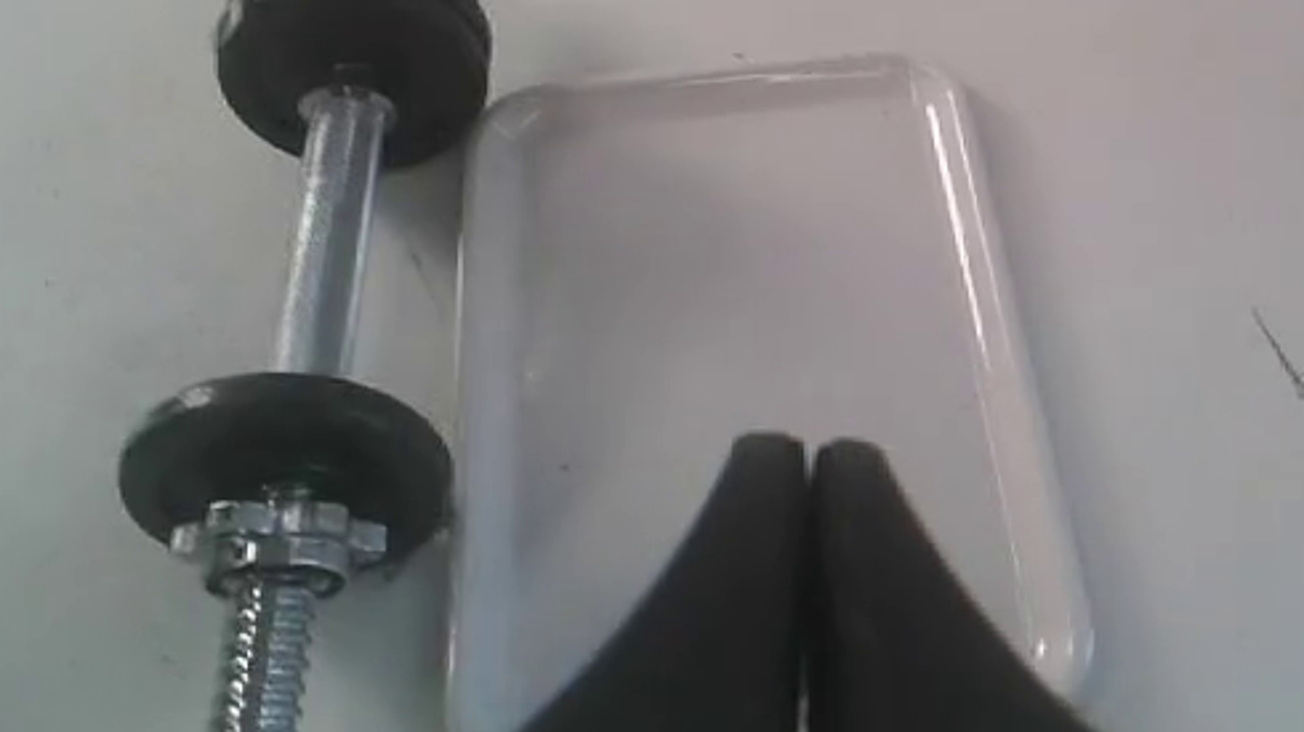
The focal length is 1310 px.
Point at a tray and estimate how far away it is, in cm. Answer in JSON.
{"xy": [985, 272], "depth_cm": 49.0}
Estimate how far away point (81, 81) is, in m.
0.577
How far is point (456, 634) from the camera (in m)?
0.428
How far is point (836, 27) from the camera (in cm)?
56.6
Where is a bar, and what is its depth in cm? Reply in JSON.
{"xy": [320, 272], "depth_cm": 43.6}
